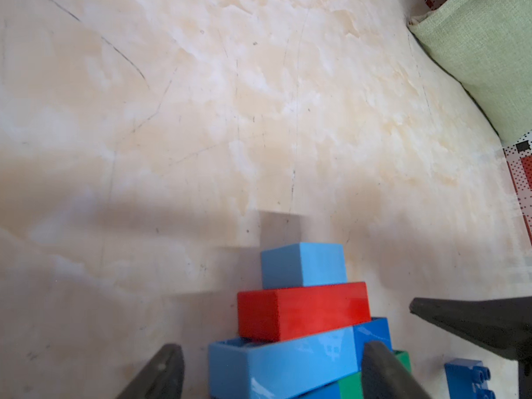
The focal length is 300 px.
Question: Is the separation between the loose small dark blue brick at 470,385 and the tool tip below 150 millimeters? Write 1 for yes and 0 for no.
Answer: 0

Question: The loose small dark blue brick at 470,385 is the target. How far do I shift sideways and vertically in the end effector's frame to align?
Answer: right 156 millimeters, down 145 millimeters

